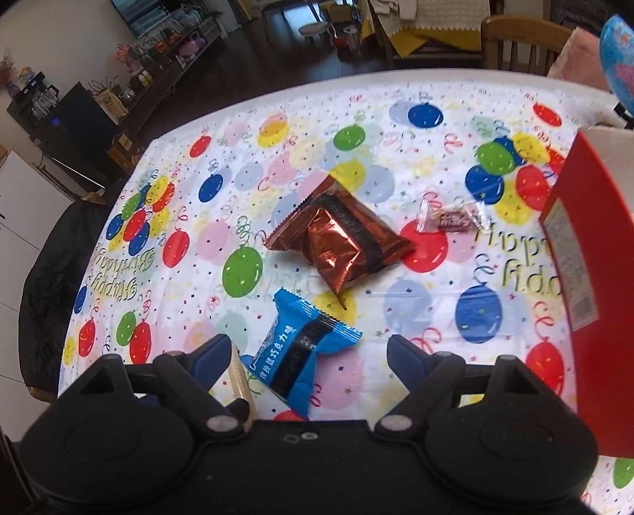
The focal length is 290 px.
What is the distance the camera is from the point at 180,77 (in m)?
2.426

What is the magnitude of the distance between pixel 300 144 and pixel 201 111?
2.189 meters

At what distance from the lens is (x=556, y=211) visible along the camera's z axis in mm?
174

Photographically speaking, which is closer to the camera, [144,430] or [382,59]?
[144,430]

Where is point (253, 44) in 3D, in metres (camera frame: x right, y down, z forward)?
(-0.640, -2.501, 2.527)

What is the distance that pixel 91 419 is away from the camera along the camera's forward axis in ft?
0.153

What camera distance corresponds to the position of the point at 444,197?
0.816 feet

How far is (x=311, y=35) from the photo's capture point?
2.019 meters

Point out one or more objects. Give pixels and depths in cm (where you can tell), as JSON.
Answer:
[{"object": "black band", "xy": [303, 344]}, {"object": "red cardboard box", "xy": [594, 277]}, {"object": "crumpled copper-brown foil packet", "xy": [337, 237], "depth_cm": 21.2}, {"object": "small clear-wrapped dark sweet", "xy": [451, 218]}]

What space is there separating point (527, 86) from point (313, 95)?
0.331 meters

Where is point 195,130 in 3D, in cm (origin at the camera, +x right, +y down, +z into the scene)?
(-19.9, -24.2, 44.3)

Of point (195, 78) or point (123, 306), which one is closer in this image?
point (123, 306)

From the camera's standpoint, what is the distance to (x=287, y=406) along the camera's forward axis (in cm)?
21.1

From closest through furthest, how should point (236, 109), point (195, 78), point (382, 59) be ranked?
point (236, 109) < point (382, 59) < point (195, 78)

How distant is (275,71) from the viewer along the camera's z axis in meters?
1.982

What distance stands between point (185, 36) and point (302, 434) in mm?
3904

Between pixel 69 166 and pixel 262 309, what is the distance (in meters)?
2.332

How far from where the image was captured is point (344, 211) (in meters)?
0.217
